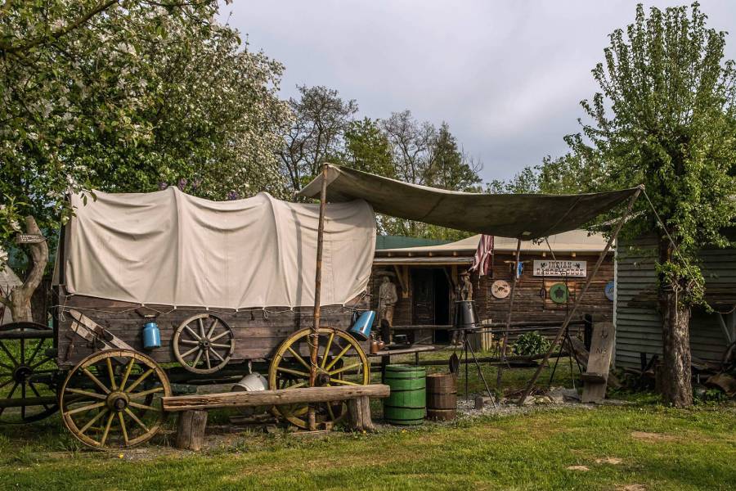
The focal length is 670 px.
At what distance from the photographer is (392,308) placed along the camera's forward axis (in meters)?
20.4

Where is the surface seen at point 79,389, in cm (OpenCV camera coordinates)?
(-299, 150, 697)

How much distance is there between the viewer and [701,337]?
35.3 ft

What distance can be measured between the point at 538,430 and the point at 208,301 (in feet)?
13.4

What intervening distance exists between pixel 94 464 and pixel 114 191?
8.23 m

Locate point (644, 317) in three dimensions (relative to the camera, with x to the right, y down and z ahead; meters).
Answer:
(4.80, 1.24, 11.66)

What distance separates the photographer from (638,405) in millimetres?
9305

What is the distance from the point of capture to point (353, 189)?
8273 mm

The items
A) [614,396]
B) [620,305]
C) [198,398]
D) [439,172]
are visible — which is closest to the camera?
[198,398]

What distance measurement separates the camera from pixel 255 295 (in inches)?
307

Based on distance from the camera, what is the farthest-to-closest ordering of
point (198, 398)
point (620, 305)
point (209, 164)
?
point (209, 164) > point (620, 305) > point (198, 398)

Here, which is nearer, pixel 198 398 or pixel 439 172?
pixel 198 398

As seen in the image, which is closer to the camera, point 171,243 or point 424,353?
point 171,243

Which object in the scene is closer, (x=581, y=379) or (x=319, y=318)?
(x=319, y=318)

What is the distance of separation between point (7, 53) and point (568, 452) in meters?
6.22

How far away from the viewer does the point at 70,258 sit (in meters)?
7.01

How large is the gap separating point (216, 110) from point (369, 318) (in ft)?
29.3

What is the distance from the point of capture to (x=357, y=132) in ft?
109

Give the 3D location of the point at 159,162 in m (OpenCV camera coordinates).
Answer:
(-4.13, -1.64, 13.28)

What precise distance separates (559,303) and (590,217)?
33.9 feet

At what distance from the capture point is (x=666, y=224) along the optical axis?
9.20m

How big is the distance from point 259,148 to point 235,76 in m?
2.04

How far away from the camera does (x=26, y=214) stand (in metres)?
13.0
